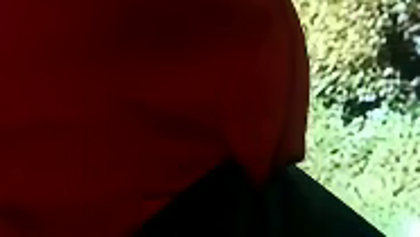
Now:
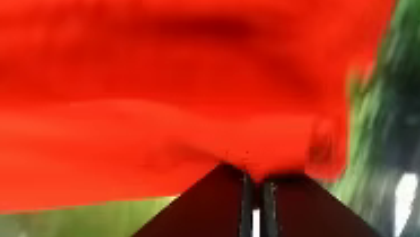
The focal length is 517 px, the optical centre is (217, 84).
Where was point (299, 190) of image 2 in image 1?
on the gripper
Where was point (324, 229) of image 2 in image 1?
on the gripper
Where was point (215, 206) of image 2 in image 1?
on the gripper
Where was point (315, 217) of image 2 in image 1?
on the gripper
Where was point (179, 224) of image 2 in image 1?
on the gripper
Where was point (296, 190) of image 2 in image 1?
on the gripper
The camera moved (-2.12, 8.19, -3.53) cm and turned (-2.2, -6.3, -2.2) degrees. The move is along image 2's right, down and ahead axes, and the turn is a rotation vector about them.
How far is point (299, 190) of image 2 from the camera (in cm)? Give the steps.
Match in image 1: it moves with the camera, so can't triangulate
Depth: about 12.8 cm
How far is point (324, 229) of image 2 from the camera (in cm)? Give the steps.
Match in image 1: it moves with the camera, so can't triangulate
Depth: about 10.6 cm
